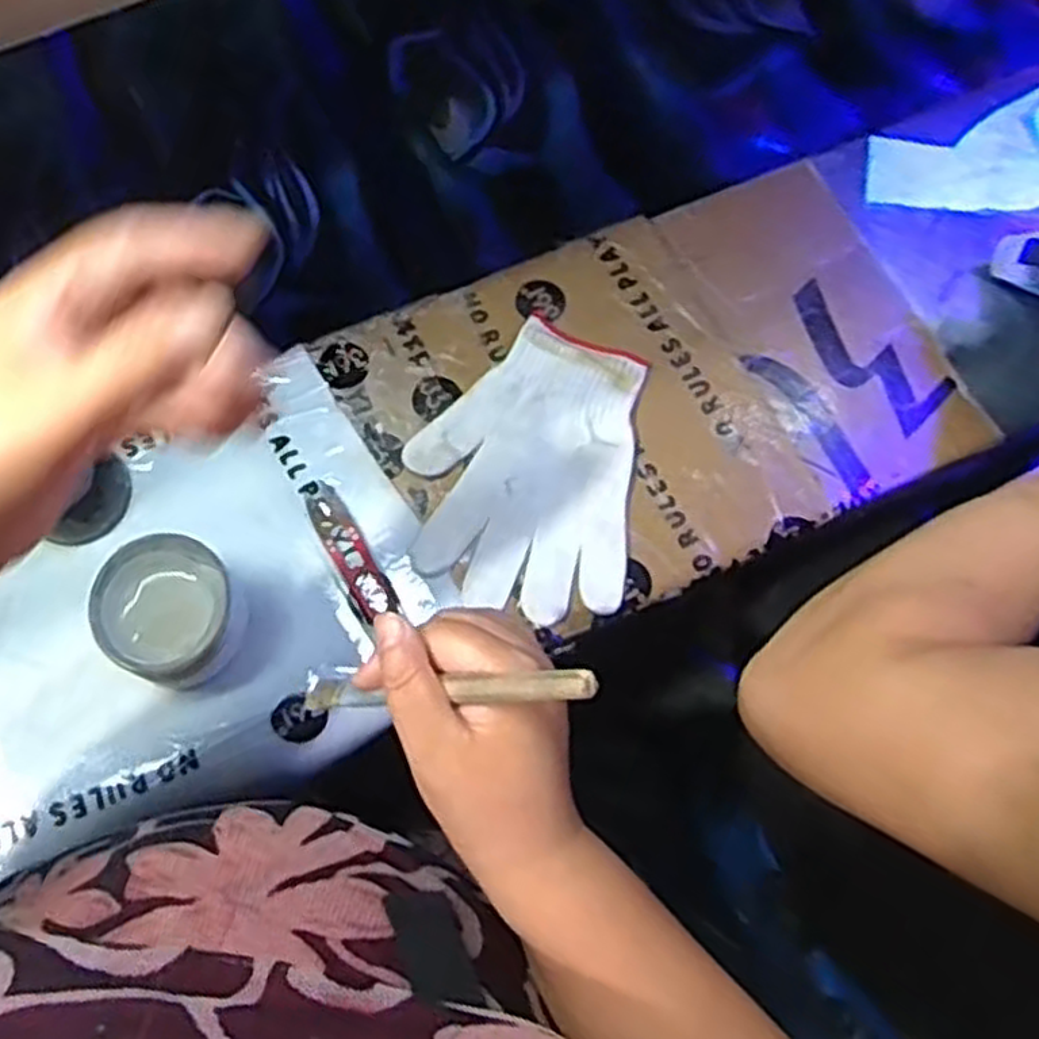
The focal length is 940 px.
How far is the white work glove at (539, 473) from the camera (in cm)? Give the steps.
Opposite edges: (535, 317), (537, 627)
True size ≈ 20.0 cm
Size in pixels = √((537 − 535)² + (627 − 317)²) = 310 px
Distance from the camera = focal length × true size ÷ size in pixels = 940 × 20.0 ÷ 310 = 60.6 cm
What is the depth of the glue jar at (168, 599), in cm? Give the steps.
Opposite edges: (163, 532), (164, 684)
True size ≈ 9.1 cm
Size in pixels = √((164 − 163)² + (684 − 532)²) = 152 px
Distance from the camera = focal length × true size ÷ size in pixels = 940 × 9.1 ÷ 152 = 56.3 cm
